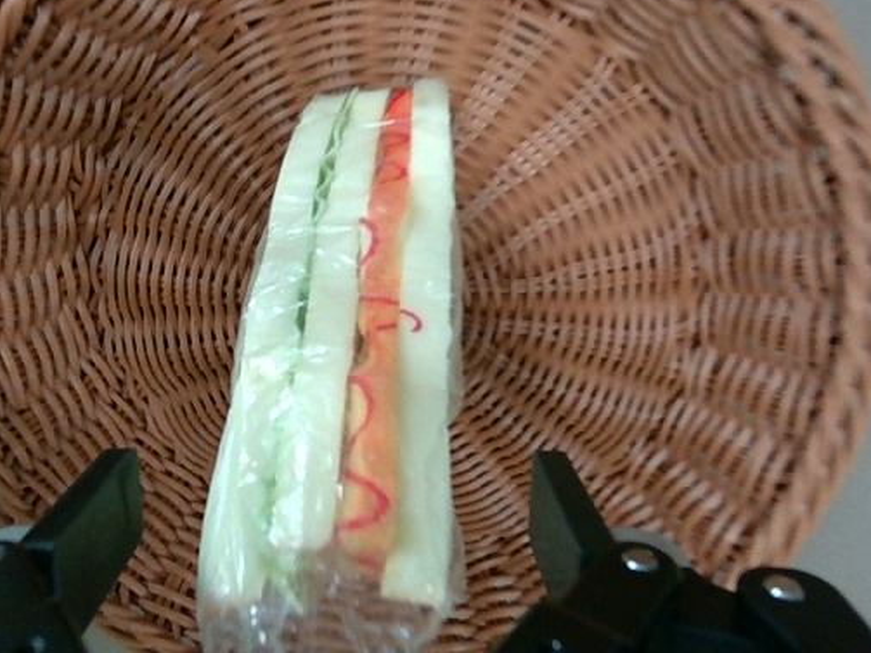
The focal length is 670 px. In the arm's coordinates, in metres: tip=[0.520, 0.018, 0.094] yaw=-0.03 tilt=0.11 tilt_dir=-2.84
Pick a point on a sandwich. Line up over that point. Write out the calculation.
Sandwich: pixel (354, 361)
Spot straight below the gripper: (341, 461)
Gap right in the picture ≈ 0.004 m
Gap up in the picture ≈ 0.028 m
Picture right, in the arm's axes = (cos(yaw), sin(yaw)) = (cos(-0.03), sin(-0.03)) = (1.000, -0.030)
Picture up, in the arm's axes = (-sin(yaw), cos(yaw)) = (0.030, 1.000)
Move = gap right × picture right + gap up × picture up = 0.004 × (1.000, -0.030) + 0.028 × (0.030, 1.000) = (0.005, 0.028) m
New position = tip + move = (0.520, 0.018) + (0.005, 0.028) = (0.525, 0.046) m
Distance to move = √(0.005² + 0.028²) = 0.028 m
Already lined up (within 0.02 m)? 0.028 ≥ 0.02, so no
